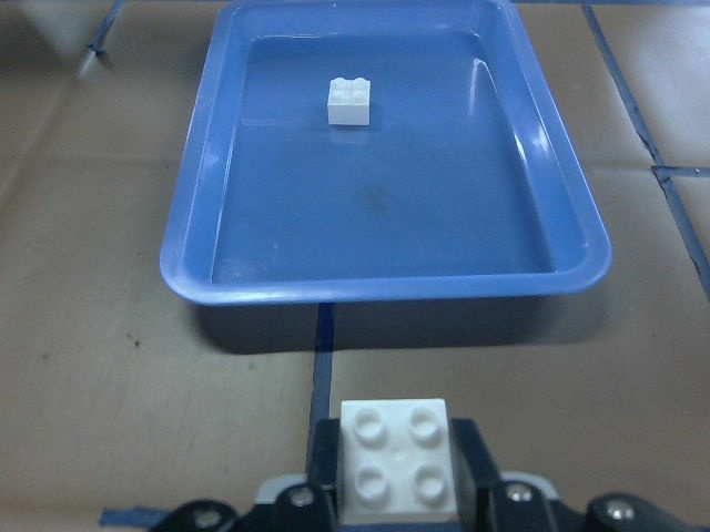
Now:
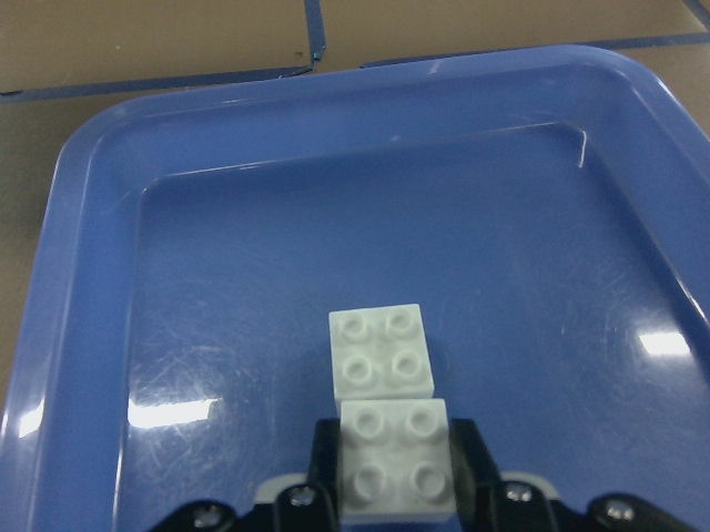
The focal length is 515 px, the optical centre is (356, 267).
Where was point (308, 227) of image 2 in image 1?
[329, 61]
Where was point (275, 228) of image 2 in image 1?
[313, 60]
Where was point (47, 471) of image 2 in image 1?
[214, 111]
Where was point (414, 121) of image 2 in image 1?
[390, 19]
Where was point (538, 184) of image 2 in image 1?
[448, 54]
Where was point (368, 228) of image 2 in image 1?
[358, 64]
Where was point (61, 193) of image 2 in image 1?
[219, 27]
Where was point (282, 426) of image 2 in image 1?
[305, 123]
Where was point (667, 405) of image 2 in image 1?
[473, 132]
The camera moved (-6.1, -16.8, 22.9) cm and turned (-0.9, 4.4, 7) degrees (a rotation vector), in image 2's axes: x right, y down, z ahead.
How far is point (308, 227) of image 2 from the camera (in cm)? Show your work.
In image 1: (329, 61)
Lens distortion: small
Without the rotation = (329, 61) rotated by (0.9, -4.4, -7) degrees = (263, 57)
Parallax in y = 57 - 227 = -170 px
Pixels from centre = 57 - 267 = -210 px
Depth = (focal length * move down - pixels from centre * move ahead) / parallax = (515 * (-16.8) - (-210) * 22.9) / (-170) = (-8652 - (-4809)) / (-170) = -3843 / (-170) = 22.6 cm
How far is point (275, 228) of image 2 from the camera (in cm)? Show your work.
In image 1: (313, 60)
Lens distortion: small
Without the rotation = (313, 60) rotated by (0.9, -4.4, -7) degrees = (247, 58)
Parallax in y = 58 - 228 = -170 px
Pixels from centre = 58 - 267 = -209 px
Depth = (focal length * move down - pixels from centre * move ahead) / parallax = (515 * (-16.8) - (-209) * 22.9) / (-170) = (-8652 - (-4786.1)) / (-170) = -3865.9 / (-170) = 22.7 cm
